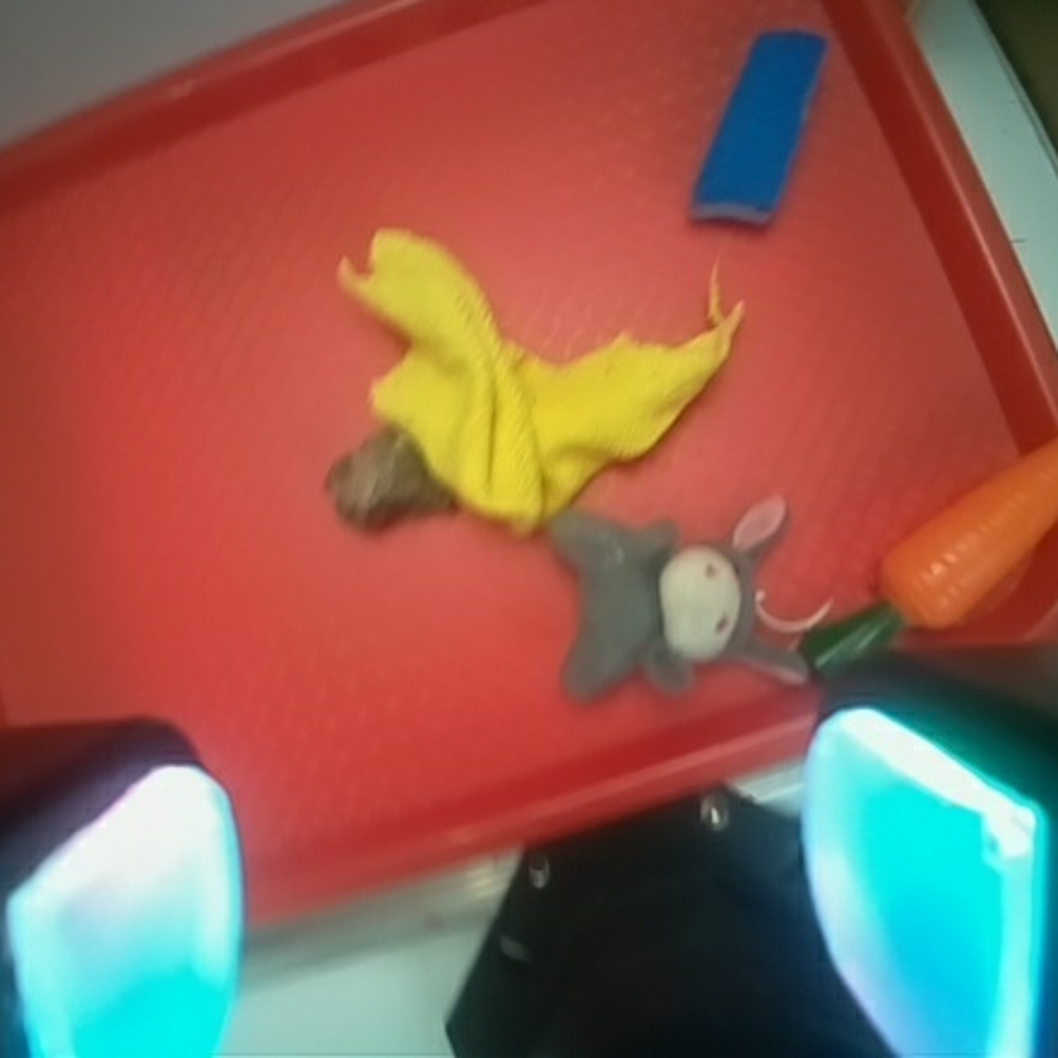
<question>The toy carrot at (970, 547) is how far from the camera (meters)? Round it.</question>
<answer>About 0.25 meters.</answer>
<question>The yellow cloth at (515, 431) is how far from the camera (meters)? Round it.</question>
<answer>About 0.25 meters.</answer>
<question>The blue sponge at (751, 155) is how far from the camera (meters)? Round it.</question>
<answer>About 0.27 meters.</answer>
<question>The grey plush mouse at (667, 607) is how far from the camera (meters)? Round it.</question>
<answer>About 0.24 meters.</answer>
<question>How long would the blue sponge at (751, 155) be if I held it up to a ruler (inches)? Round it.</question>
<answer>About 3 inches.</answer>
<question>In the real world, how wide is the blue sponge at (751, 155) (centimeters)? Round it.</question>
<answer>About 3 centimeters.</answer>
